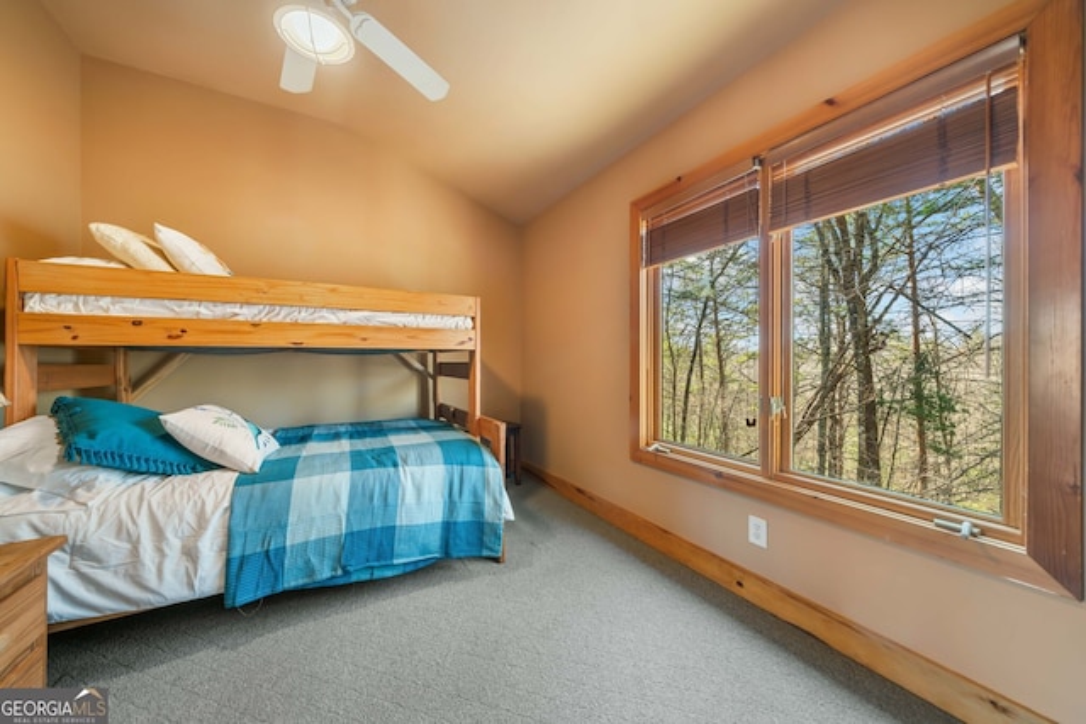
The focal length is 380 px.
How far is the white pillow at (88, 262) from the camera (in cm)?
155.3
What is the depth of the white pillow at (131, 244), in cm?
162.6
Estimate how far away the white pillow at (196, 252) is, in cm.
170.9
